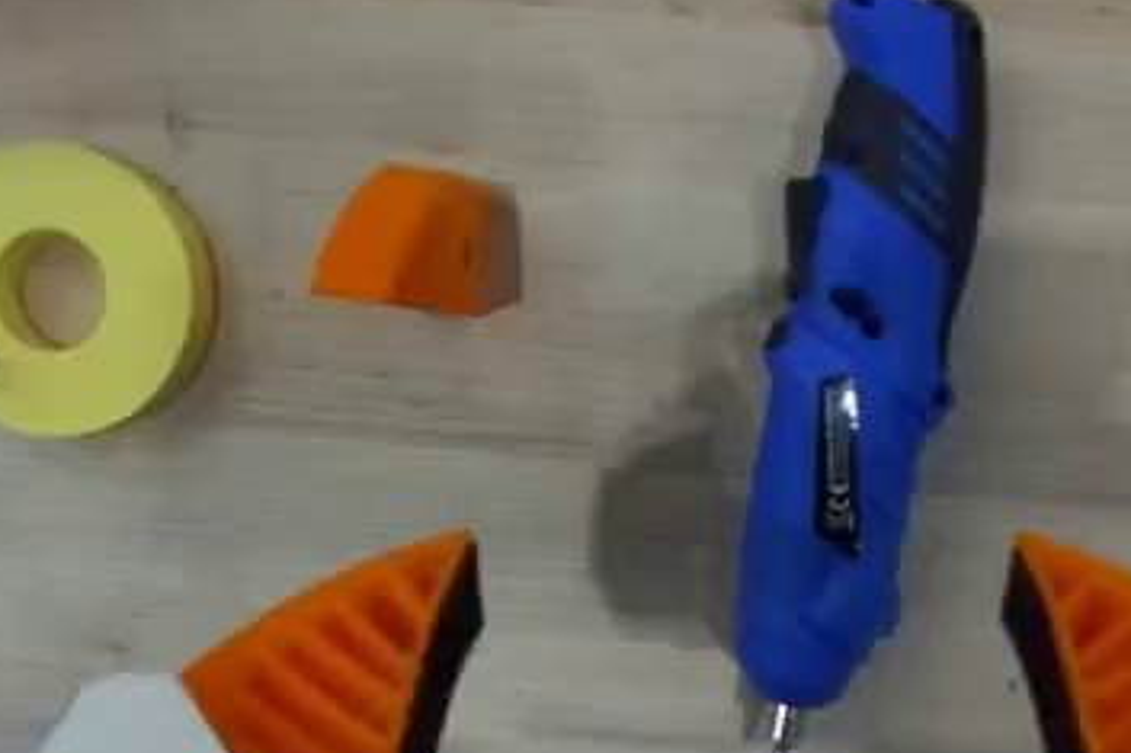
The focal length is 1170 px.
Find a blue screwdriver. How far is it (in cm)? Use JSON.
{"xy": [882, 213], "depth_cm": 32.3}
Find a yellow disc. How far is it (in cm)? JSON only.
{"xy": [36, 187], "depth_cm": 35.3}
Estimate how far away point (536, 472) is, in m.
0.373
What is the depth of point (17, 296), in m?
0.368
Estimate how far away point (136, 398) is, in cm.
36.0
